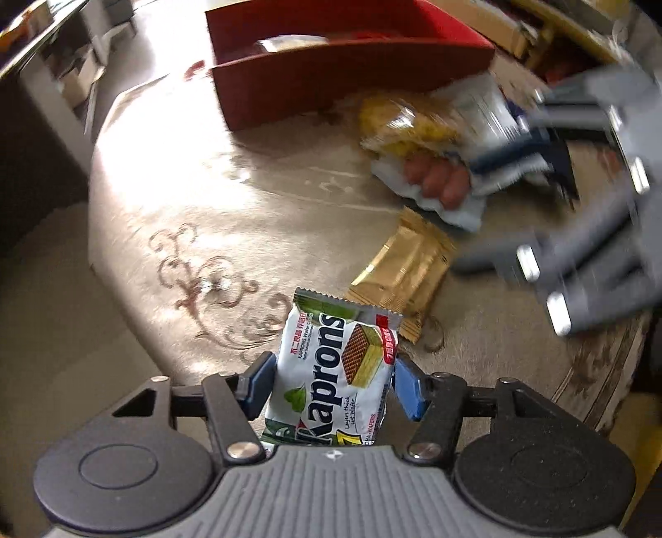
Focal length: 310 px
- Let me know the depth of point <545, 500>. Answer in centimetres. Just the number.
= 3.6
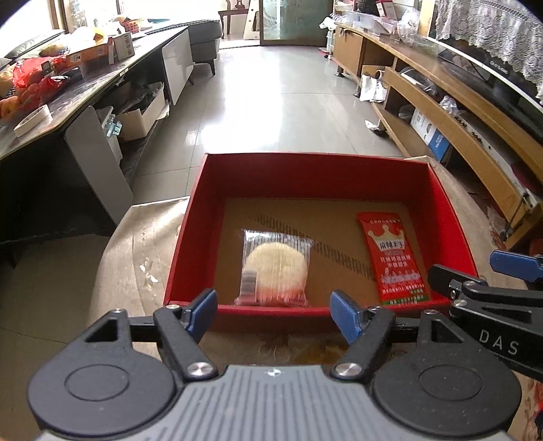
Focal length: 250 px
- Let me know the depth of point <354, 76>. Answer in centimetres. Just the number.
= 103.6
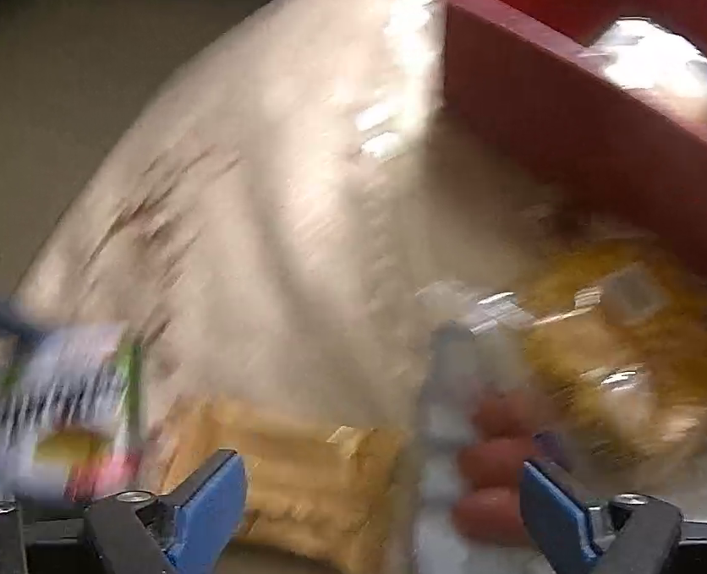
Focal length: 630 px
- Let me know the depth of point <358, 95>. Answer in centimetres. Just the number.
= 28.4
